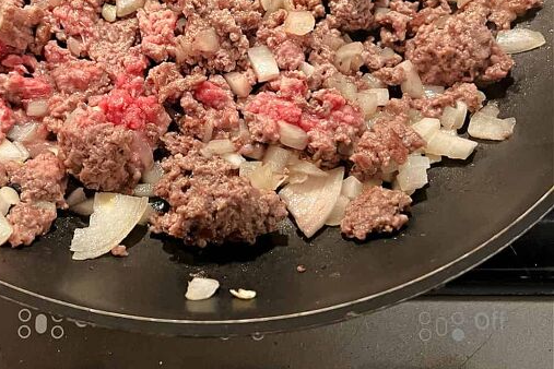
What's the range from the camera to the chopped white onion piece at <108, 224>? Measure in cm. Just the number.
38
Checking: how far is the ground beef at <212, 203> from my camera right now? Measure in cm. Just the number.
36
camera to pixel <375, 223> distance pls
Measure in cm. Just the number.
37
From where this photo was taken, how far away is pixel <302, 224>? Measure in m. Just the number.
0.38
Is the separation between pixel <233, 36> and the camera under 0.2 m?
No
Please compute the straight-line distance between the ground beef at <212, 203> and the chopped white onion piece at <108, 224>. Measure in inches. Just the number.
2
